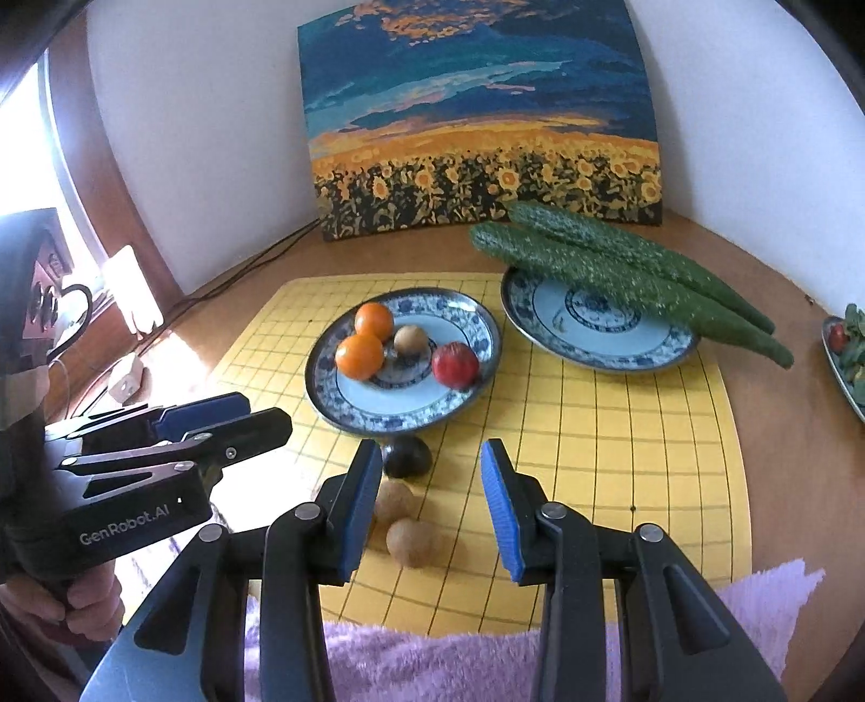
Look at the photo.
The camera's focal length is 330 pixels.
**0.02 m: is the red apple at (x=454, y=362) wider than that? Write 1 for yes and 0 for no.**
1

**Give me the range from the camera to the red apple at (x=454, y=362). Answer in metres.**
Its depth is about 0.202 m.

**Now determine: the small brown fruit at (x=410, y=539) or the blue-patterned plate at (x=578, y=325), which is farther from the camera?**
My answer is the blue-patterned plate.

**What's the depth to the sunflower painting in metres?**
Looks like 0.338 m.

